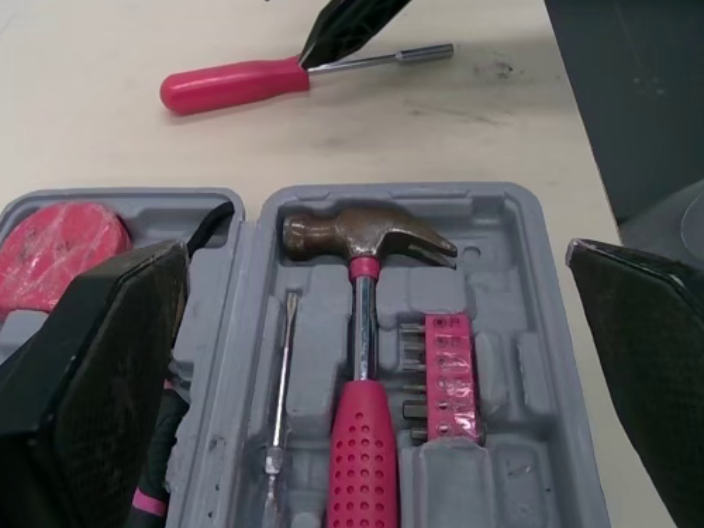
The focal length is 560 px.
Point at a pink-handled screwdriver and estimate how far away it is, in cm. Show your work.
Pixel: (237, 83)
Opposite edges: (161, 97), (452, 47)
Size in pixels = sqrt((452 - 161)^2 + (97 - 47)^2) = 295 px
Real size ≈ 17.3 cm
Depth = focal length * real size / size in pixels = 560 * 17.3 / 295 = 32.8 cm
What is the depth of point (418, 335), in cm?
20.8
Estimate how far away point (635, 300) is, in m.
0.080
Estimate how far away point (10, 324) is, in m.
0.226
